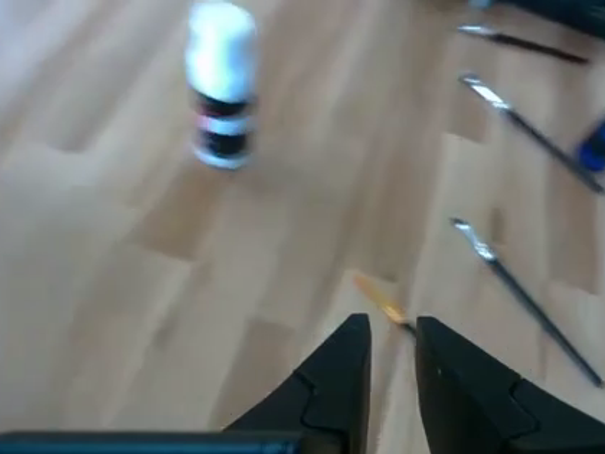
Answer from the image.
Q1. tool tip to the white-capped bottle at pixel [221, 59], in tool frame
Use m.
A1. Left by 0.075 metres / up by 0.072 metres / forward by 0.157 metres

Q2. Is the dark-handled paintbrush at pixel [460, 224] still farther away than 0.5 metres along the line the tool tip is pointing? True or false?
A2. False

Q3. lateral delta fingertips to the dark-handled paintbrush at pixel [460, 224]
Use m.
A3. Right by 0.066 metres

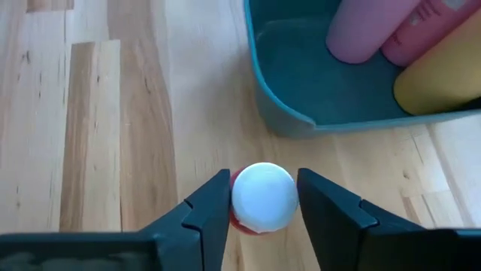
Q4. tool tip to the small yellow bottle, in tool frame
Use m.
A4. Right by 0.132 metres / up by 0.029 metres / forward by 0.084 metres

